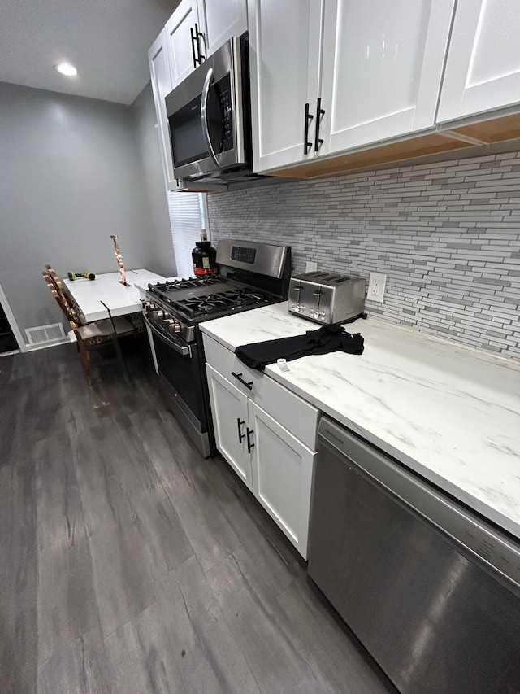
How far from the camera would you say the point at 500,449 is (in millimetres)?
610

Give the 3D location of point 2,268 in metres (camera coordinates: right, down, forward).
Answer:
(-2.71, -0.83, 3.01)

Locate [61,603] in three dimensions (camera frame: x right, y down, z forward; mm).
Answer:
(-794, 1023, 1142)

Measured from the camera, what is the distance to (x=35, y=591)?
46.4 inches

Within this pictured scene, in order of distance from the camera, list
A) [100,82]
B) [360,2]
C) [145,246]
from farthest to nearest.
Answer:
[145,246] > [100,82] > [360,2]

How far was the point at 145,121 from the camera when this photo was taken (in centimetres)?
302

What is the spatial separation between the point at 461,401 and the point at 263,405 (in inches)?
24.5

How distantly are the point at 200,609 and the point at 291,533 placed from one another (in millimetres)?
448

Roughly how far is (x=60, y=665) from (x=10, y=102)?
418 cm

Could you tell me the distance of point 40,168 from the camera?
2984 millimetres

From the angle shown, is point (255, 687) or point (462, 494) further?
point (255, 687)

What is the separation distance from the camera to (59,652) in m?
1.01

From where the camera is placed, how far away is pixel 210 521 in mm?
1438

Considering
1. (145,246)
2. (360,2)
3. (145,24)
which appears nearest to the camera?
(360,2)

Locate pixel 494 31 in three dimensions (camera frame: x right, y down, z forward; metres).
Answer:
(0.47, -0.64, 0.58)

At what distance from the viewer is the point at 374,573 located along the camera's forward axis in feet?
2.58

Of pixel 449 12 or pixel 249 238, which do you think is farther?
pixel 249 238

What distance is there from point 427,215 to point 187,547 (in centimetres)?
173

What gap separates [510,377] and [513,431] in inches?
11.6

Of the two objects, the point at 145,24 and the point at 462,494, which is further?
the point at 145,24

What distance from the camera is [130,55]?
2285 millimetres

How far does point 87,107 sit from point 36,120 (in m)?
0.53

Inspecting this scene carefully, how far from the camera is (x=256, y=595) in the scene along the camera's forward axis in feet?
3.79
